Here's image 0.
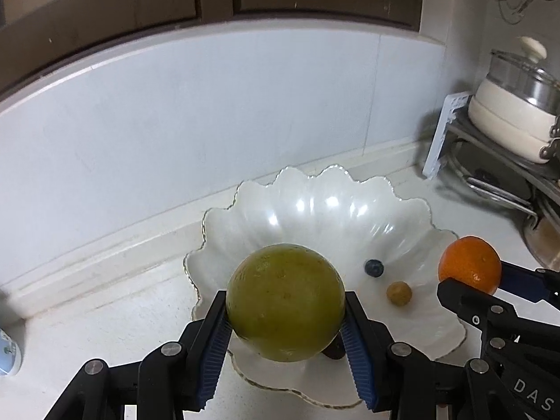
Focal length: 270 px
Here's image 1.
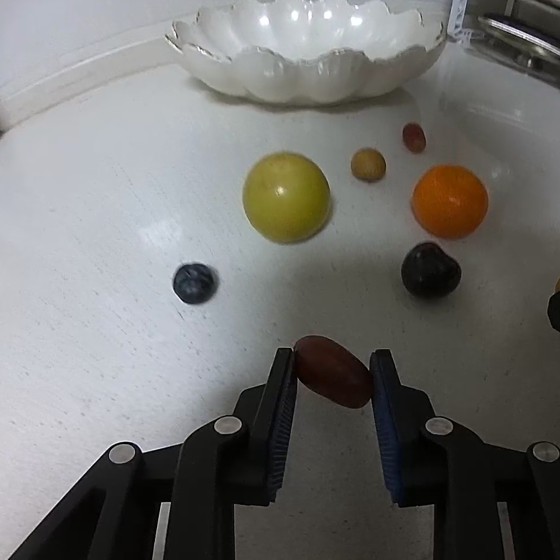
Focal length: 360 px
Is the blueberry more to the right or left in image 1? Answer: left
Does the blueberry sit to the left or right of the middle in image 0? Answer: right
